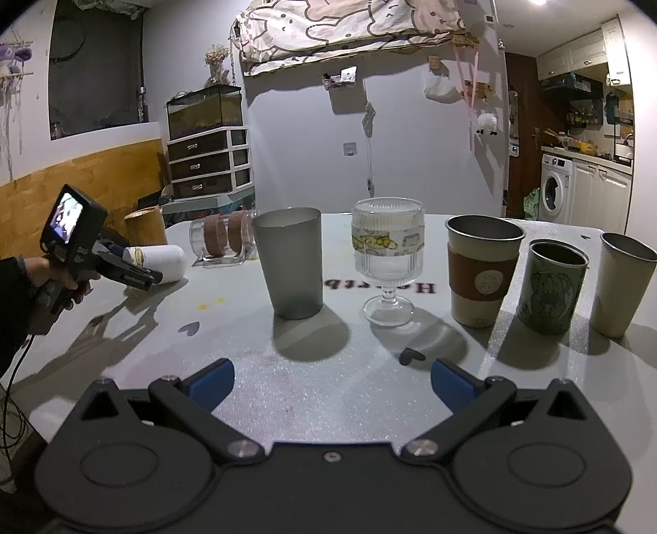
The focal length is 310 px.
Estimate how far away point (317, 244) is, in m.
0.314
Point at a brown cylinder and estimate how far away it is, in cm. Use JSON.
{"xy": [144, 225], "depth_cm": 42.9}
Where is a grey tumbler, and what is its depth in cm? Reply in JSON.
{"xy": [288, 236], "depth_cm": 28.8}
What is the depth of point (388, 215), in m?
0.260
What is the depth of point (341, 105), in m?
1.113
